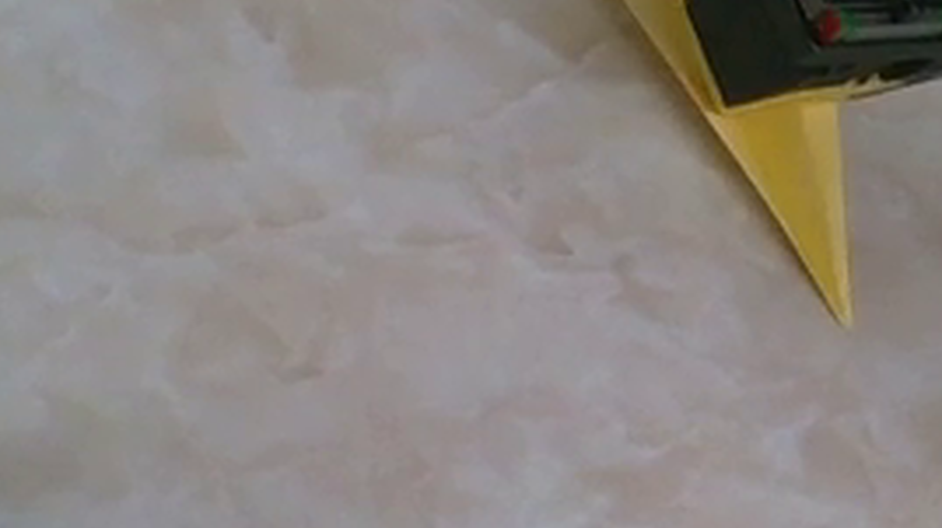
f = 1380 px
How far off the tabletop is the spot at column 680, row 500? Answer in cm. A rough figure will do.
0
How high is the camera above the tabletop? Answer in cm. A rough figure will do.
28
